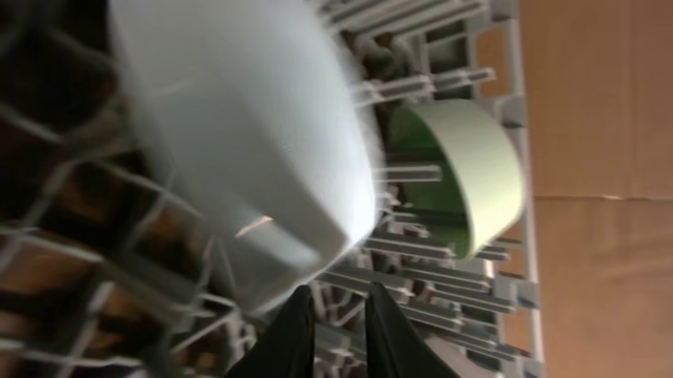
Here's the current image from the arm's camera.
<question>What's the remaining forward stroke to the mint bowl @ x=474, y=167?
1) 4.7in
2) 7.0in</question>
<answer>1</answer>
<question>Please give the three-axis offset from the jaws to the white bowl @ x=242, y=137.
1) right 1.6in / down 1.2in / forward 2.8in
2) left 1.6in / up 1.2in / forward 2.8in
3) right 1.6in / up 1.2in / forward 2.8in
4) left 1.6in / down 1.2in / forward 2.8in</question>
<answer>2</answer>
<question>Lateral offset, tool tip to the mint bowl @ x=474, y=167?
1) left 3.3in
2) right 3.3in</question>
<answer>2</answer>
